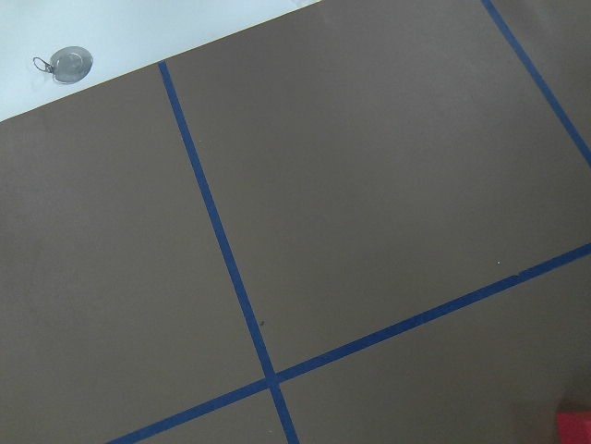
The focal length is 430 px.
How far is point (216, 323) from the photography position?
17.40 inches

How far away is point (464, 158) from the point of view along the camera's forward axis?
18.57 inches

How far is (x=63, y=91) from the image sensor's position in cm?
63.3

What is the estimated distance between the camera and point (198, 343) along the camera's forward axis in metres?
0.438

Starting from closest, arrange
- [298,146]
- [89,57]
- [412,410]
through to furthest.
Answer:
1. [412,410]
2. [298,146]
3. [89,57]

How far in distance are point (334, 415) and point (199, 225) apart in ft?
0.788

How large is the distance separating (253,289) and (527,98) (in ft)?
1.232

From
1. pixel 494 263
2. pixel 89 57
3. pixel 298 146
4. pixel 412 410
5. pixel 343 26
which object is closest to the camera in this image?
pixel 412 410

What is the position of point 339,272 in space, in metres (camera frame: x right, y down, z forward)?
(0.046, 0.051, 0.448)

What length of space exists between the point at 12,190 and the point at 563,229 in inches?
24.12

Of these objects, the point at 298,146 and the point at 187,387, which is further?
the point at 298,146

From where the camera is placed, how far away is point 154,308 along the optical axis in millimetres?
450

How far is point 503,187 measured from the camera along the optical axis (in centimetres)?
46.0

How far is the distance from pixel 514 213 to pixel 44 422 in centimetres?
52.7

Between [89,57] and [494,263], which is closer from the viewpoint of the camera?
[494,263]

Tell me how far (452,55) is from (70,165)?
0.469 metres

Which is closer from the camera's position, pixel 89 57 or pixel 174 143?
pixel 174 143

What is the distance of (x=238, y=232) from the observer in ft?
1.530

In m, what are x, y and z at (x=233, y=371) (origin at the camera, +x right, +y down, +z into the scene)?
(-0.062, 0.147, 0.428)

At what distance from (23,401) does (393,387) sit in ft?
1.223

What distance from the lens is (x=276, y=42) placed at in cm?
52.9

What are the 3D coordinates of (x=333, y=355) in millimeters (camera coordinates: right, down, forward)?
(38, 131, 426)

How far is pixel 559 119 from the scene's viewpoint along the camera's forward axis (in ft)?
1.565
